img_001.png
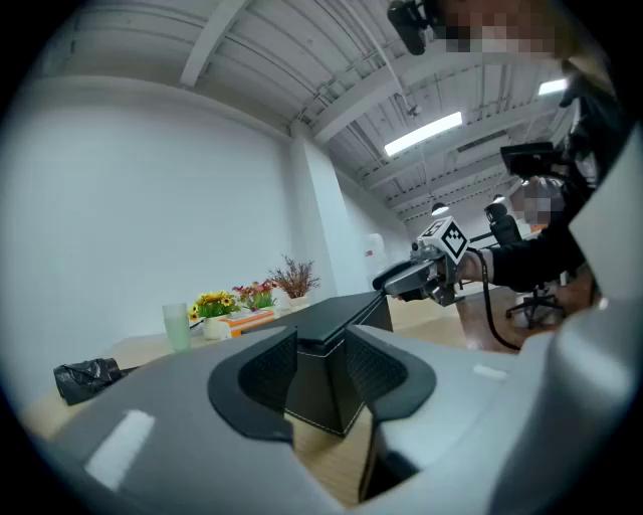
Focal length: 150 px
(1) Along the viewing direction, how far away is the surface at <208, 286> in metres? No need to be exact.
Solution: 0.8m
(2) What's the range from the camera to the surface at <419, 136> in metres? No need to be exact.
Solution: 1.5m
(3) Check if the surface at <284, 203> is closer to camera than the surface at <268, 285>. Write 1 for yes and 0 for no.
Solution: 0
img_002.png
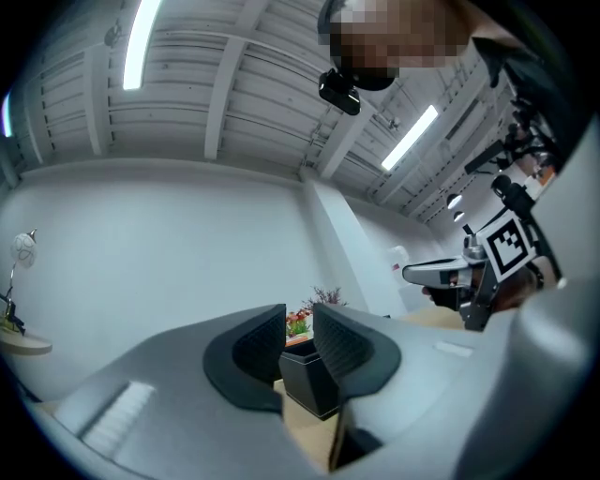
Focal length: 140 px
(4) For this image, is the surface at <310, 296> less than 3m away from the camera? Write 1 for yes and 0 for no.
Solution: 1
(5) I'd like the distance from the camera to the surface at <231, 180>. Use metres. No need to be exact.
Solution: 1.5m
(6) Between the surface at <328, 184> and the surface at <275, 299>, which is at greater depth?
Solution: the surface at <328, 184>
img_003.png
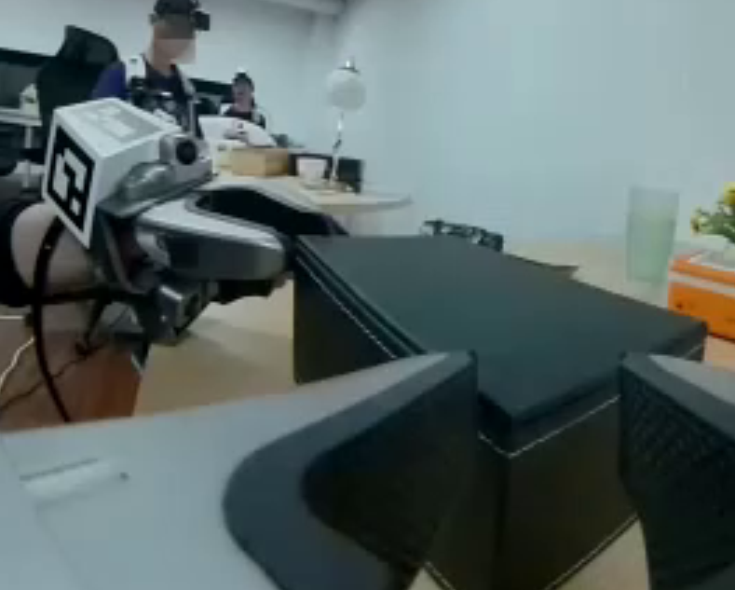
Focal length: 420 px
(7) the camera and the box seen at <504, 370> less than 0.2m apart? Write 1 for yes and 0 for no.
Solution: 1
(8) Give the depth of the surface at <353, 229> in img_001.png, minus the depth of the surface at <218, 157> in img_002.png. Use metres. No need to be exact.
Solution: 0.9m
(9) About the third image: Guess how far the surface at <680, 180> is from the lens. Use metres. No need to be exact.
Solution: 0.8m
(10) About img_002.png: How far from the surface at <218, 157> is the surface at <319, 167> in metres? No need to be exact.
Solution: 1.4m
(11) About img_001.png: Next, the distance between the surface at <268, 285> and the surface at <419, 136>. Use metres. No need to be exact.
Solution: 2.4m
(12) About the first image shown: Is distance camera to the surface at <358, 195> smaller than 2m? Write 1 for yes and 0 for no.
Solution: 0
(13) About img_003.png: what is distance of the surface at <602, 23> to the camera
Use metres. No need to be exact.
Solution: 1.0m
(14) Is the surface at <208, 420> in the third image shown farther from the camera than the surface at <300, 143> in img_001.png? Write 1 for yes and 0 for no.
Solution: 0
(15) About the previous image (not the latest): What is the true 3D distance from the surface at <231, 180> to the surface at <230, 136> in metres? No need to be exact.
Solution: 0.6m
